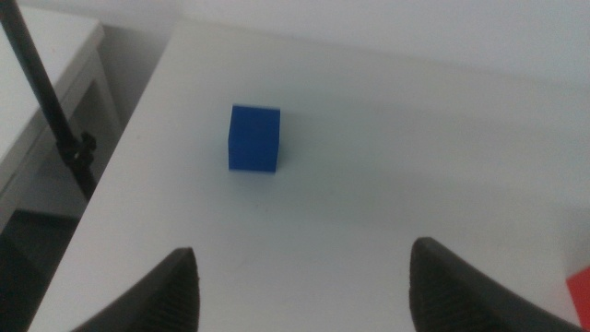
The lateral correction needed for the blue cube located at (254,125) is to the left.
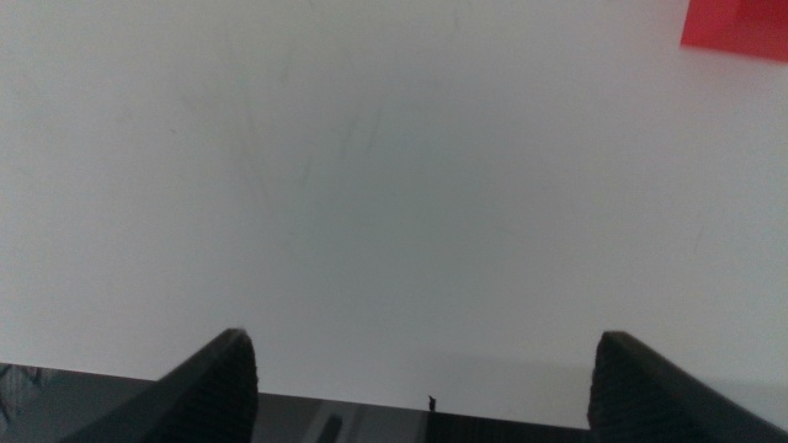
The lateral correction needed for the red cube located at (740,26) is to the right.
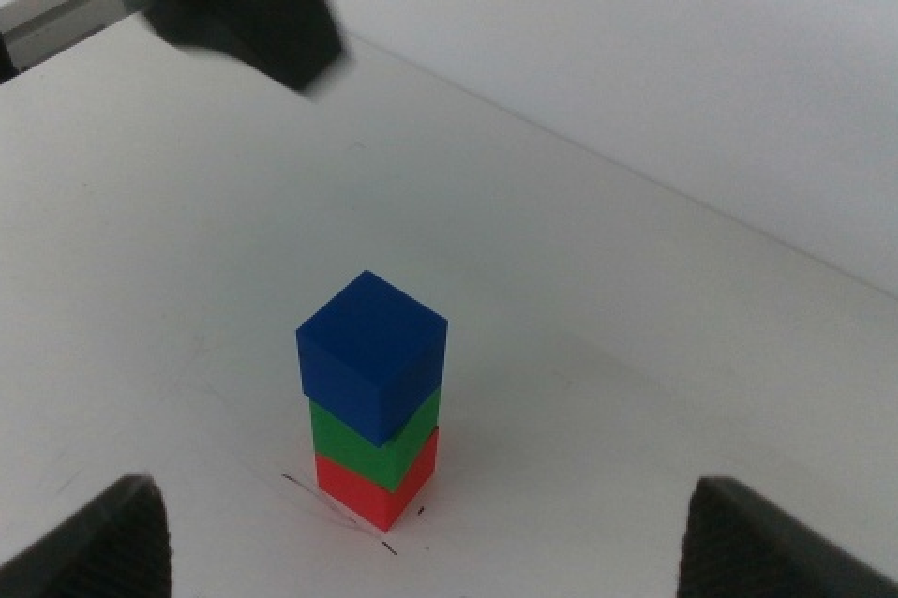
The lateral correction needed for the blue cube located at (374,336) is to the left.
